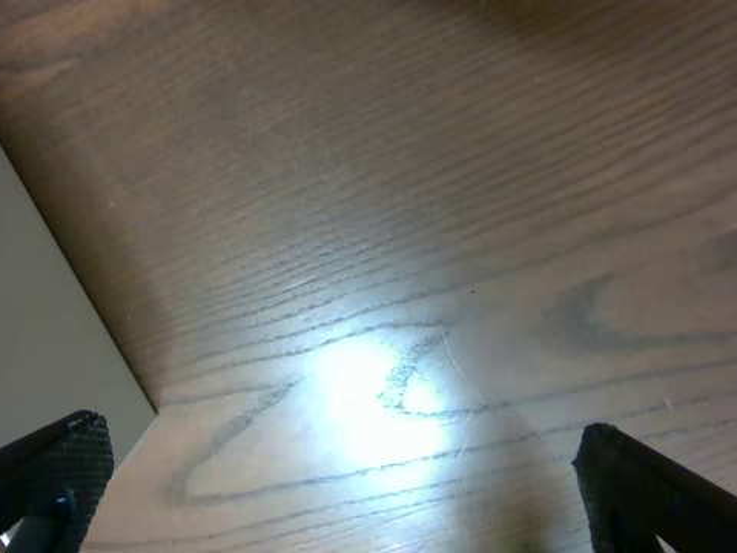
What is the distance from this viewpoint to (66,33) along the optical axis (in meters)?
0.212

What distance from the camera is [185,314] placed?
0.250 meters

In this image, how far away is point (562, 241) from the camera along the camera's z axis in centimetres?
23.2

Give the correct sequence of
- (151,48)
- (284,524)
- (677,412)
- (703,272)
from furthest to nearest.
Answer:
1. (284,524)
2. (677,412)
3. (703,272)
4. (151,48)

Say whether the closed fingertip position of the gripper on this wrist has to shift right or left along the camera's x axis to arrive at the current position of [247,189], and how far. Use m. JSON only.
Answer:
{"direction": "left", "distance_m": 0.051}

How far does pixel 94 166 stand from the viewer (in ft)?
0.751

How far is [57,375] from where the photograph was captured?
0.686 ft

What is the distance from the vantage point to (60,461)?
0.080 m

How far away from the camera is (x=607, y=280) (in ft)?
0.775

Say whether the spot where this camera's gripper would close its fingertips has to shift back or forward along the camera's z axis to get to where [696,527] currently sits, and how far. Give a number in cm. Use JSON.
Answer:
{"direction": "back", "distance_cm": 2.8}

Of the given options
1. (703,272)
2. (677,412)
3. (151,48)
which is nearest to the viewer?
(151,48)

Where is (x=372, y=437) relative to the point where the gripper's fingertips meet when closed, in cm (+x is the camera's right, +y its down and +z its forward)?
(0.8, 5.1, 17.2)

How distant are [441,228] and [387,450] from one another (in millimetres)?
124

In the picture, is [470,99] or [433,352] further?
[433,352]

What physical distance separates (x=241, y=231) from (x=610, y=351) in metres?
0.187

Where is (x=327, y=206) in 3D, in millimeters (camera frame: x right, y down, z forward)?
(-19, -32, 231)

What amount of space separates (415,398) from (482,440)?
0.043 m

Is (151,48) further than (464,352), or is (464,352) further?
(464,352)

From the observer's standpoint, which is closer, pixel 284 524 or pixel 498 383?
pixel 498 383

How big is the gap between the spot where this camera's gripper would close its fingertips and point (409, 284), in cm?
15.1

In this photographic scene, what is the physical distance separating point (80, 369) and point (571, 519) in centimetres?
26.6

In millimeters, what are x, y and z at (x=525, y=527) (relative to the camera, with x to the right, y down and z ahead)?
(87, 139, 280)

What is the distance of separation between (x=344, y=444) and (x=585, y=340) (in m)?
0.134

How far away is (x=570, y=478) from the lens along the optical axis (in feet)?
0.884

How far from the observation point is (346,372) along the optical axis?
10.08 inches

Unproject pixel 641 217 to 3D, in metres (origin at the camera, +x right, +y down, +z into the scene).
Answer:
(0.120, -0.026, 0.227)

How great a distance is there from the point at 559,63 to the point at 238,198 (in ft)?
0.494
